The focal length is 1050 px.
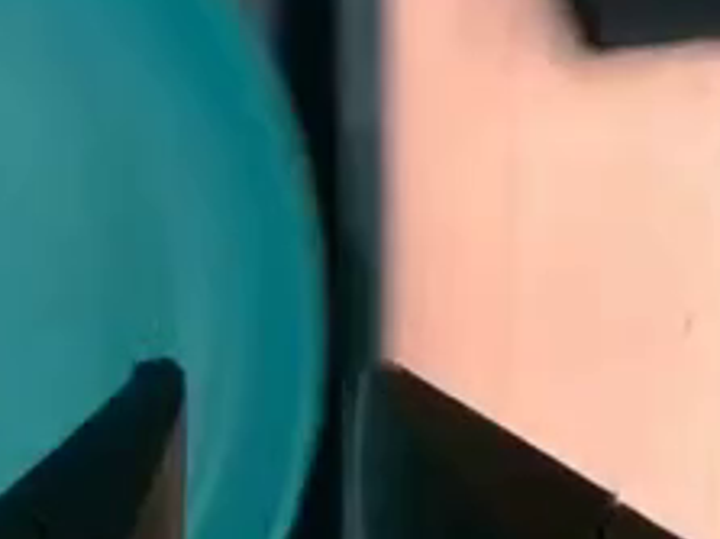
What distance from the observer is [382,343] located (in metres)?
0.224

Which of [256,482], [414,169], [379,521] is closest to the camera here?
[379,521]

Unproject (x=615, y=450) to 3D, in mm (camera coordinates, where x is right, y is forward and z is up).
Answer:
(51, 231, -37)

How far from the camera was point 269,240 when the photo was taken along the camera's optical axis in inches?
7.75

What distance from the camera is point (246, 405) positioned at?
19.9cm

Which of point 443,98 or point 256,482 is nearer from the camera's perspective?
point 256,482

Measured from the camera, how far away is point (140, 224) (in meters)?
0.213

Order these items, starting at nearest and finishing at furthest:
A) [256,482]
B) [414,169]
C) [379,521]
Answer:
[379,521] → [256,482] → [414,169]

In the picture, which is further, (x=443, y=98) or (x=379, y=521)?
(x=443, y=98)

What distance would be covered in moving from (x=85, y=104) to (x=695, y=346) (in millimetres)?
135

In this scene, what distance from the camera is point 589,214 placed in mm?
228

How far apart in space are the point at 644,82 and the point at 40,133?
0.409 ft

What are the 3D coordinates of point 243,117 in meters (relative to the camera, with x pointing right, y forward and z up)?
(-0.022, 0.195, 0.028)

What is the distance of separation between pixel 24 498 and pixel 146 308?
142 millimetres

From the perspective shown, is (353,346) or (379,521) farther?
(353,346)

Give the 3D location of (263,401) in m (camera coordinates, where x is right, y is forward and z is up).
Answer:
(-0.019, 0.197, -0.025)

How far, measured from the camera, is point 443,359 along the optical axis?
22.6 centimetres

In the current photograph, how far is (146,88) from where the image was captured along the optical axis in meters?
0.205

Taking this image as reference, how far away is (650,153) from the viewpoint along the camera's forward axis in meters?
0.228

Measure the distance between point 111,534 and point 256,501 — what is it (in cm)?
12.7

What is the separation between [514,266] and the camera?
0.743 ft

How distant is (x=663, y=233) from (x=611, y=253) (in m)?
0.011
